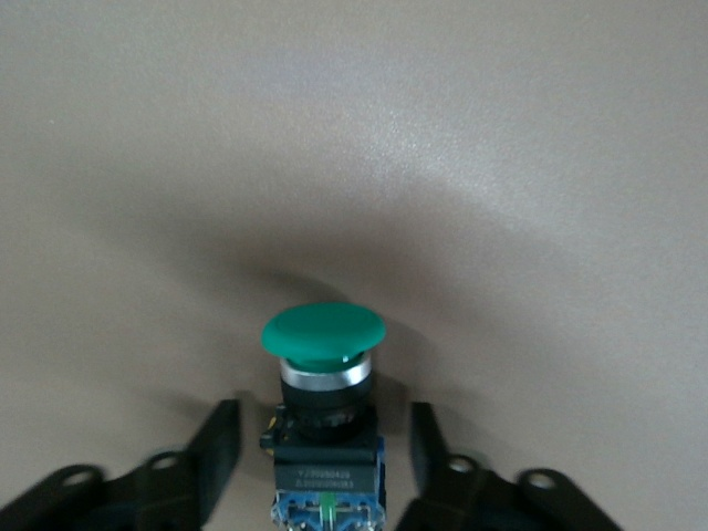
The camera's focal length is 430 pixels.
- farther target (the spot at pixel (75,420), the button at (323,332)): The spot at pixel (75,420).
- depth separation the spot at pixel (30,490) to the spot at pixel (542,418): 53 millimeters.
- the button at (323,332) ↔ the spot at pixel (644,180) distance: 116 millimeters.
